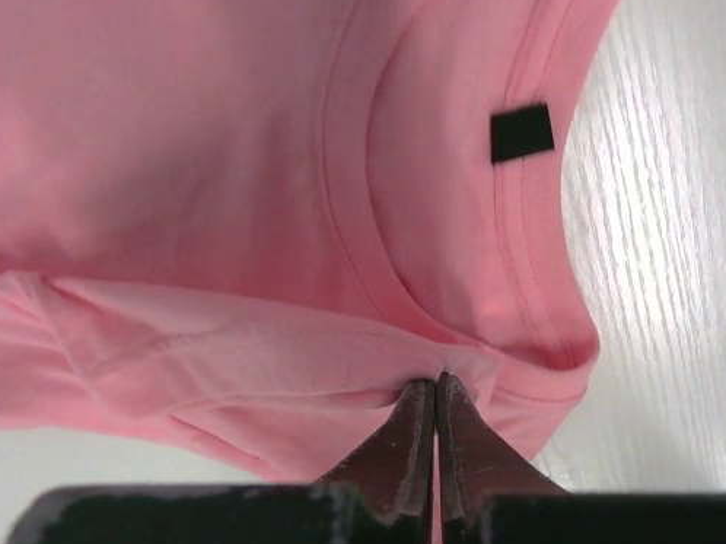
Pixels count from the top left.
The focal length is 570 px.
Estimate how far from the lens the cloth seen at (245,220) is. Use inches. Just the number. 8.3
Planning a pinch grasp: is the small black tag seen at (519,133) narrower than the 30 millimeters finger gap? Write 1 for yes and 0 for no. 1
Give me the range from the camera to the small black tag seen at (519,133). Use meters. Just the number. 0.190
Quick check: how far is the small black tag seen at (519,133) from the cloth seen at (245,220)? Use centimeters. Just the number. 10.4
